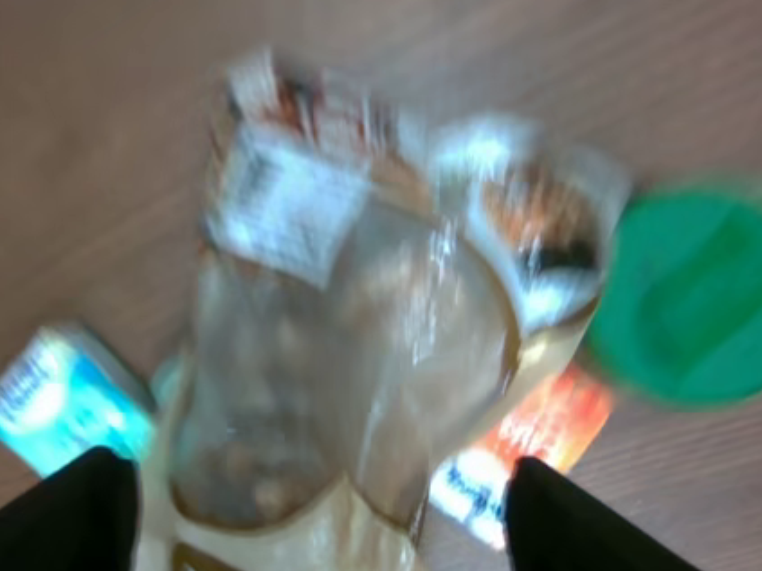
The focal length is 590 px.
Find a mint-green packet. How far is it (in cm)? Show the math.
Pixel: (67, 402)
Endpoints: (15, 361), (130, 459)
Apparent size = √((130 − 15)² + (459 − 361)²) = 151 px
Real size ≈ 6.4 cm
Distance from the camera = focal length × real size / apparent size = 590 × 6.4 / 151 = 25.0 cm
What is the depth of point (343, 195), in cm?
18.3
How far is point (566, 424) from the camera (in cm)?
22.6
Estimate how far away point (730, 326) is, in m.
0.165
